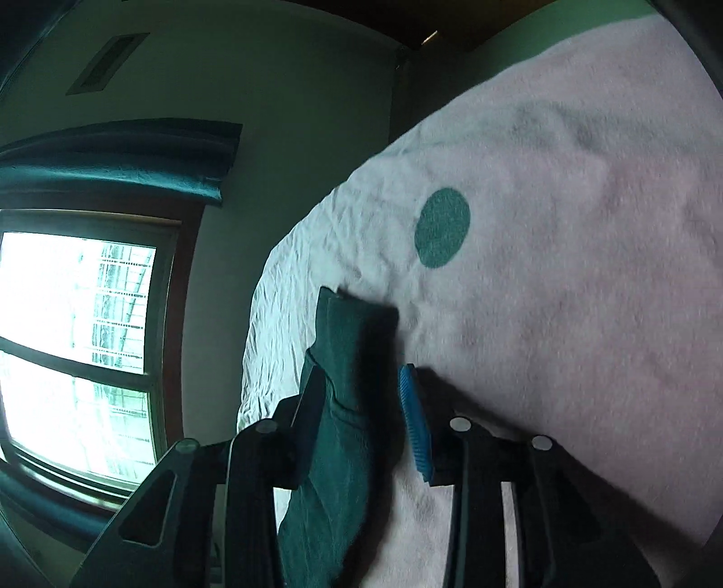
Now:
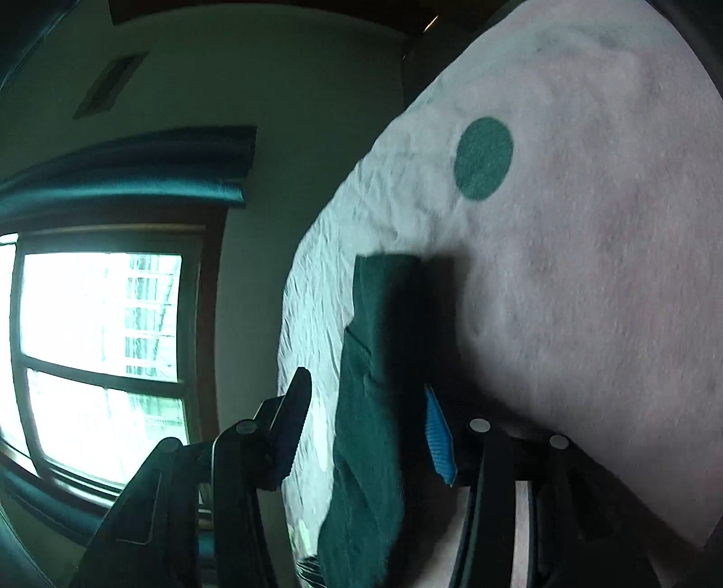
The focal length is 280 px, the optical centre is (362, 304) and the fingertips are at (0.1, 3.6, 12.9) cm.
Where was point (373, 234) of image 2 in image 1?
[340, 269]
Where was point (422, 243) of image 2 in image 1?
[380, 292]
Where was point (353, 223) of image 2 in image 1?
[323, 251]
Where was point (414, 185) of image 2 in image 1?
[380, 233]
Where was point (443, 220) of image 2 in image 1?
[399, 277]
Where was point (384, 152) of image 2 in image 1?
[358, 188]
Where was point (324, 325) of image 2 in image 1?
[289, 338]
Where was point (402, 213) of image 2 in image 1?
[367, 257]
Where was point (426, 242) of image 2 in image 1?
[384, 292]
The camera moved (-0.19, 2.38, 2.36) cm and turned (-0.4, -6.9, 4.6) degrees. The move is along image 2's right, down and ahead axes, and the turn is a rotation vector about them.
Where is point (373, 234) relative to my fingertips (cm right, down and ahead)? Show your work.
In image 1: (340, 269)
Lens distortion: small
Without the rotation = (340, 269) rotated by (0.4, 6.9, -4.6) degrees = (371, 268)
Parallax in y = 268 − 234 = 34 px
Pixels from centre = 268 − 304 = -36 px
Depth = (focal length × move down − pixels from centre × move ahead) / parallax = (280 × 2.38 − (-36) × 2.36) / 34 = (666.4 − (-84.96)) / 34 = 751.36 / 34 = 22.1 cm
Right of the camera = (x − centre x) × depth / focal length = (373 − 362) × 22.1 / 280 = 0.9 cm
Down from the camera = (y − centre y) × depth / focal length = (234 − 304) × 22.1 / 280 = -5.5 cm
Offset = (right, down, depth) − fingertips = (0.9, -5.5, 22.1) − (0.1, 3.6, 12.9) = (0.8, -9.1, 9.2) cm
Is that point where the fingertips would close? no
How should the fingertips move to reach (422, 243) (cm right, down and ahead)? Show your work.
In image 1: (380, 292)
Lens distortion: small
Without the rotation = (380, 292) rotated by (0.4, 6.9, -4.6) degrees = (413, 287)
Parallax in y = 287 − 243 = 44 px
Pixels from centre = 287 − 304 = -17 px
Depth = (focal length × move down − pixels from centre × move ahead) / parallax = (280 × 2.38 − (-17) × 2.36) / 44 = (666.4 − (-40.12)) / 44 = 706.52 / 44 = 16.1 cm
Right of the camera = (x − centre x) × depth / focal length = (422 − 362) × 16.1 / 280 = 3.5 cm
Down from the camera = (y − centre y) × depth / focal length = (243 − 304) × 16.1 / 280 = -3.5 cm
Offset = (right, down, depth) − fingertips = (3.5, -3.5, 16.1) − (0.1, 3.6, 12.9) = (3.4, -7.1, 3.2) cm
Is that point where the fingertips would close? no
